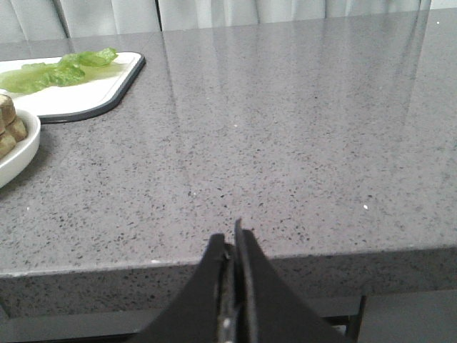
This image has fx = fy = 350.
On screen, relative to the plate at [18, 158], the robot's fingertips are lower.
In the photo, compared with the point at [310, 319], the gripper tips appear higher.
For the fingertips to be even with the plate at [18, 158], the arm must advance 0.158 m.
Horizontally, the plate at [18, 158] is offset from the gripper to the left.
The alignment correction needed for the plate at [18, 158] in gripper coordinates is 0.164 m left and 0.022 m down.
